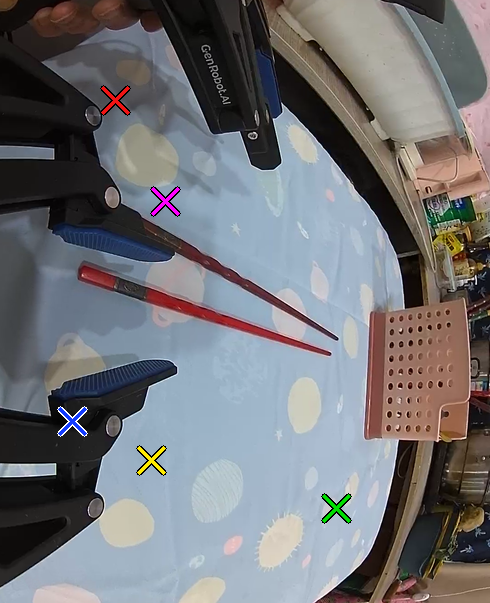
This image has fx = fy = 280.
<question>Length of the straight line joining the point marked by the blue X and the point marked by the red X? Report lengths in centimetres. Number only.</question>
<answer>20.7</answer>
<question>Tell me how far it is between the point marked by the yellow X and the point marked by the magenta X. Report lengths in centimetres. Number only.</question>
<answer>16.1</answer>
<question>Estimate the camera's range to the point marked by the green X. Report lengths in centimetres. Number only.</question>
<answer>26.4</answer>
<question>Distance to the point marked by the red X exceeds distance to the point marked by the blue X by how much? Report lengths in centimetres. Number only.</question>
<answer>9.1</answer>
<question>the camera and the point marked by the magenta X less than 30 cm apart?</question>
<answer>Yes</answer>
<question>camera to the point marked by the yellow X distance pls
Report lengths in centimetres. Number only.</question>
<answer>13.8</answer>
